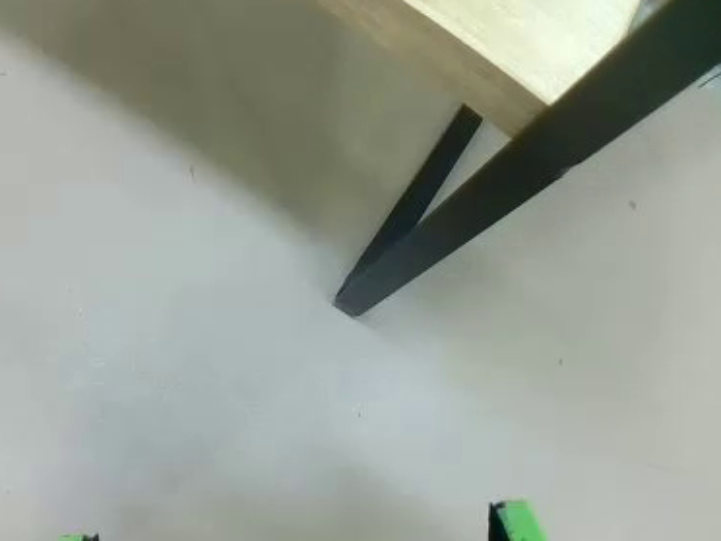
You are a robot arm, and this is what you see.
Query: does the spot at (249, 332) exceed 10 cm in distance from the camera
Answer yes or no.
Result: Yes.
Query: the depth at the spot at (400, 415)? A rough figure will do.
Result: 27 cm.
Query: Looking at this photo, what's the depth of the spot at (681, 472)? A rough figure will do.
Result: 29 cm.
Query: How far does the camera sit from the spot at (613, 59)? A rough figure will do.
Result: 10 cm.
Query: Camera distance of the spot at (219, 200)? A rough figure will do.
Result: 27 cm.
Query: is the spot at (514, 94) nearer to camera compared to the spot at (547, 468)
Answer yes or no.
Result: Yes.
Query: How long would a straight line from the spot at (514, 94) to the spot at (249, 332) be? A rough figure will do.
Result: 16 cm.
